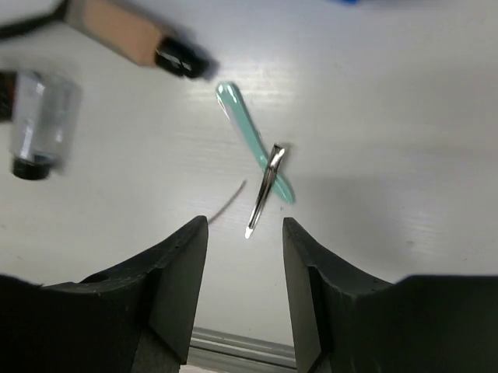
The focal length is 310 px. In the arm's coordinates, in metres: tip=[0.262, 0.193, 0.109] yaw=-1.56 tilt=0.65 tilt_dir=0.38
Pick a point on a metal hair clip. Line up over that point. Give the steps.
Metal hair clip: at (277, 151)
Spot straight below the gripper: (281, 178)
Gap right in the image ≈ -0.003 m
Gap up in the image ≈ 0.020 m
Image right, in the arm's axes = (cos(yaw), sin(yaw)) = (cos(-1.56), sin(-1.56)) = (0.011, -1.000)
Image up, in the arm's axes = (-sin(yaw), cos(yaw)) = (1.000, 0.011)
Move = gap right × image right + gap up × image up = -0.003 × (0.011, -1.000) + 0.020 × (1.000, 0.011) = (0.020, 0.003) m
New position = tip + move = (0.262, 0.193) + (0.020, 0.003) = (0.282, 0.196) m
Length of the move = √(0.020² + 0.003²) = 0.02022 m
Already lined up (within 0.02 m)? 0.02022 ≥ 0.02, so no
